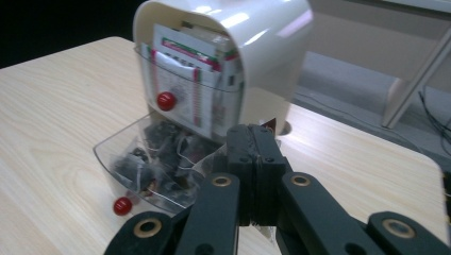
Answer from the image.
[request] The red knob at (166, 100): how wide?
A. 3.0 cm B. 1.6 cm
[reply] B
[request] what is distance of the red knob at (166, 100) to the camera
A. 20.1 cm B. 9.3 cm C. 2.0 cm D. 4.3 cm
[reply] A
